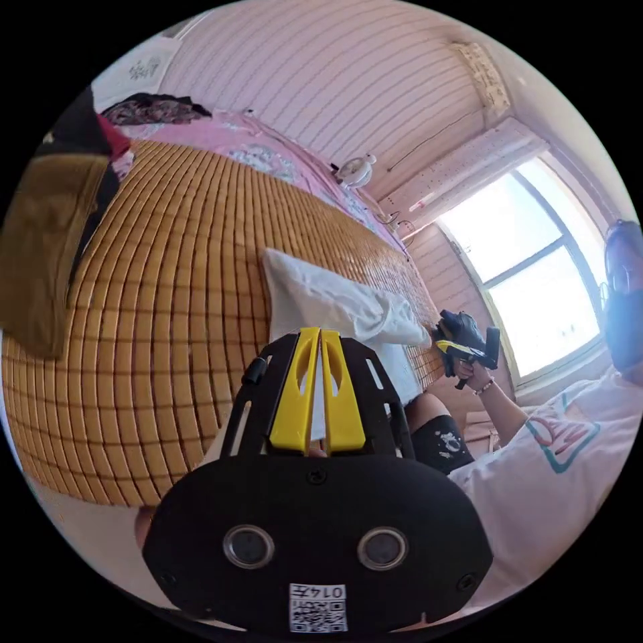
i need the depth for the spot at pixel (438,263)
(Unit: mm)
1662 mm
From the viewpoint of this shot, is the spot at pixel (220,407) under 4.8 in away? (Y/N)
N
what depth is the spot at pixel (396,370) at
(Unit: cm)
49.3 cm
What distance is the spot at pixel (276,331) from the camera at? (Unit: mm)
295 mm
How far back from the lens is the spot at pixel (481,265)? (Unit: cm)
147.9 cm
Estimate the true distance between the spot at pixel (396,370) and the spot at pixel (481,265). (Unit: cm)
189.4 cm
